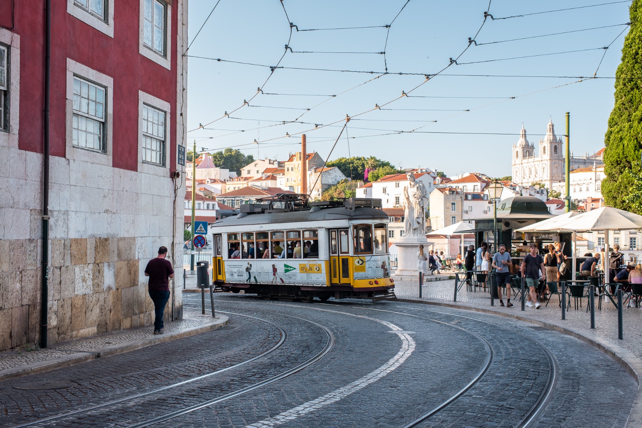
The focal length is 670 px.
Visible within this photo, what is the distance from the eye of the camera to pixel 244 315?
656 inches

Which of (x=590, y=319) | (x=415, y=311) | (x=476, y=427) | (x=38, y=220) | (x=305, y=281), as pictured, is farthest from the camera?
(x=305, y=281)

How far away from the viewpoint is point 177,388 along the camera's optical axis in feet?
26.0

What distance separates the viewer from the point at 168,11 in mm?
14688

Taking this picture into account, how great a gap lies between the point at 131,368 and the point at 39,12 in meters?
5.83

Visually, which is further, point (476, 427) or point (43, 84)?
point (43, 84)

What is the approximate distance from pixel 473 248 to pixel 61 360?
19.0m

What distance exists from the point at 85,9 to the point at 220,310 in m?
8.89

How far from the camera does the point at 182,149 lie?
15312 millimetres

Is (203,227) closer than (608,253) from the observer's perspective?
No

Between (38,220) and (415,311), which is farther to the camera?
(415,311)

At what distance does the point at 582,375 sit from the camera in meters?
8.74

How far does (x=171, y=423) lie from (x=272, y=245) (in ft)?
49.6

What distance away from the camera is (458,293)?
22.4 m

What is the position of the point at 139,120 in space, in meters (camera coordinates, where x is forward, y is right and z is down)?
(13.70, -3.71, -1.92)

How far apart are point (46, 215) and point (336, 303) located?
1108cm

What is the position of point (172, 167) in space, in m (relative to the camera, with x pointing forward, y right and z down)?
(15.05, -3.33, -1.05)

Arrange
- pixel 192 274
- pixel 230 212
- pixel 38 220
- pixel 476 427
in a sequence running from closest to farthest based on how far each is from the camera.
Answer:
pixel 476 427, pixel 38 220, pixel 230 212, pixel 192 274

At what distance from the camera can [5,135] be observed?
32.9ft

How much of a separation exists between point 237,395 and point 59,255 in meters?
5.16

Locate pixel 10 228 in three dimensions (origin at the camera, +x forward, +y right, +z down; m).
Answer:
(10.06, -4.67, 0.21)

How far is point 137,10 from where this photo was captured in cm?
1360

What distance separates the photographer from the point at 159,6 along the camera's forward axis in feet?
47.6
